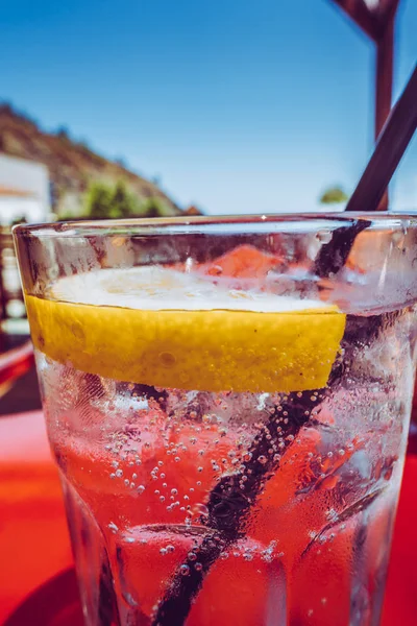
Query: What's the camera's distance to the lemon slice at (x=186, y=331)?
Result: about 13.2cm
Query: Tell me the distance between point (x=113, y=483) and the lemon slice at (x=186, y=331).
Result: about 3.6cm
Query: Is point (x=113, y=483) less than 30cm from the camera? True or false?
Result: true
